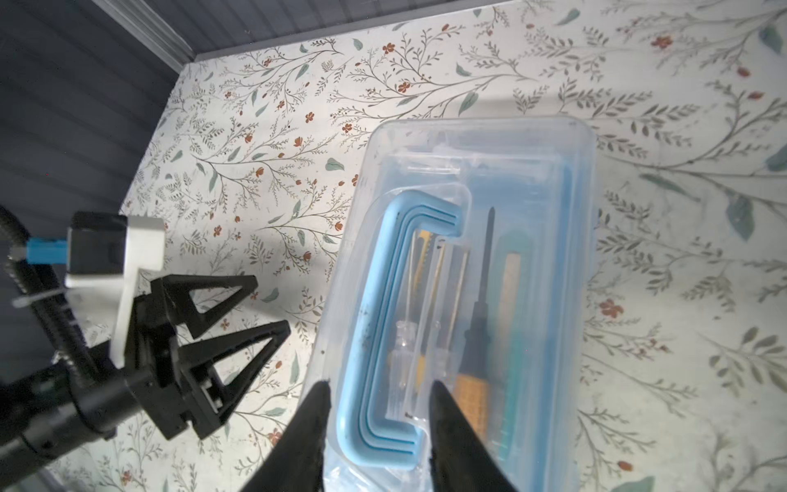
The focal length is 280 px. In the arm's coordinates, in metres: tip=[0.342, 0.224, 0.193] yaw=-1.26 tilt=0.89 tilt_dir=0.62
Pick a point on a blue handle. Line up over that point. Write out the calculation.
Blue handle: at (378, 441)
Where the gripper would land: (447, 369)
Offset right in the picture: about -0.017 m
Offset up in the picture: about -0.023 m
Picture right, in the arm's axes = (cos(yaw), sin(yaw)) = (cos(-1.26), sin(-1.26)) = (0.306, -0.952)
Picture up, in the arm's axes = (-sin(yaw), cos(yaw)) = (0.952, 0.306)
Move = offset right * picture right + offset up * picture up = -0.017 * (0.306, -0.952) + (-0.023) * (0.952, 0.306) = (-0.027, 0.009) m
Target = tip + move = (0.342, 0.224) + (-0.027, 0.009) = (0.315, 0.233) m
Length of the move = sqrt((-0.027)^2 + 0.009^2) = 0.028 m
Lined up before the move (within 0.02 m)? 0.028 >= 0.02, so no
